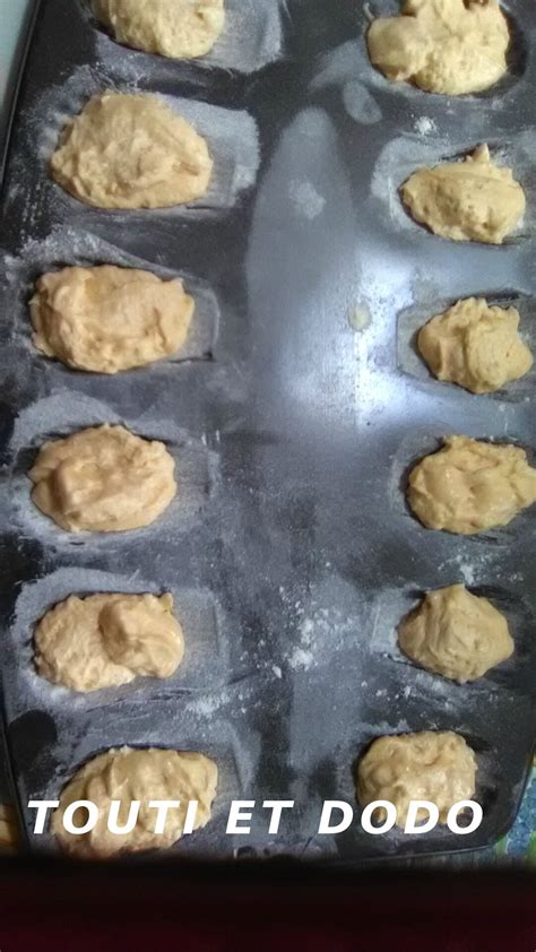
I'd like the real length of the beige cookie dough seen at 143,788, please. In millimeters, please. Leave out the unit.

50

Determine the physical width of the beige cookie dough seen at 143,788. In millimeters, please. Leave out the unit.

30

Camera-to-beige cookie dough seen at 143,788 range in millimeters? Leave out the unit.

379

